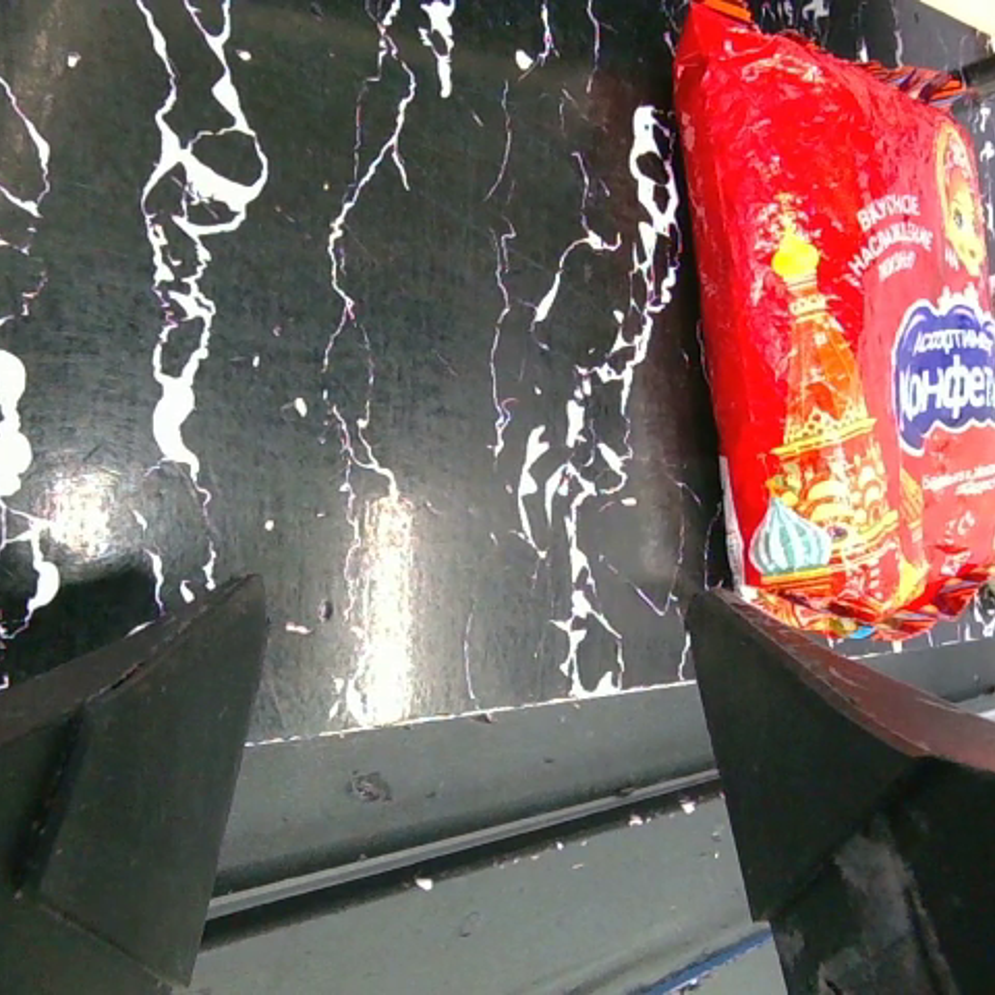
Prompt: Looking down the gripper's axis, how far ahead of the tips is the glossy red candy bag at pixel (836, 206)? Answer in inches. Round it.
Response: ~7 inches

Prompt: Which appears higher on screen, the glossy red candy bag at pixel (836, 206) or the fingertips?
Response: the glossy red candy bag at pixel (836, 206)

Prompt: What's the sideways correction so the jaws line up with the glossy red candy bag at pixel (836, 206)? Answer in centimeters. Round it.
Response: right by 12 centimeters

